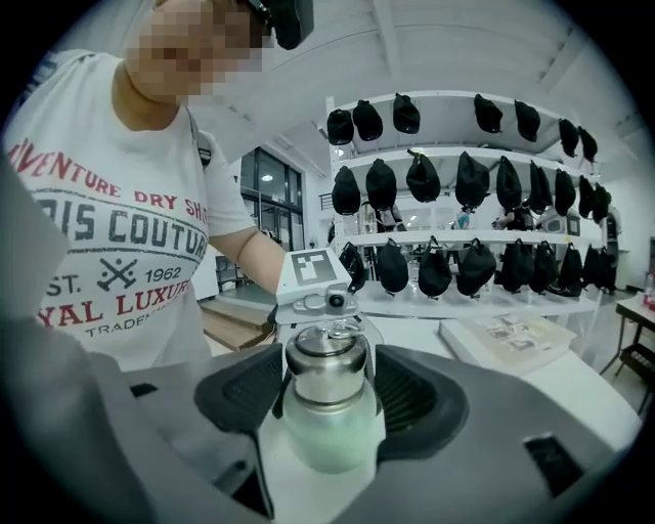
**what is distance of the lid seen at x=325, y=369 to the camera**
Its depth is about 0.061m.

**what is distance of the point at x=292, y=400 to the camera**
Its depth is about 0.068m.

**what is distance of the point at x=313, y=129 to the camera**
Its depth is about 3.832m.

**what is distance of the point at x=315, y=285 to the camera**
Its depth is about 0.177m.

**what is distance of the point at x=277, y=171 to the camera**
Its depth is about 5.182m.

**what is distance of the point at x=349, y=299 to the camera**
Its depth is about 0.178m.

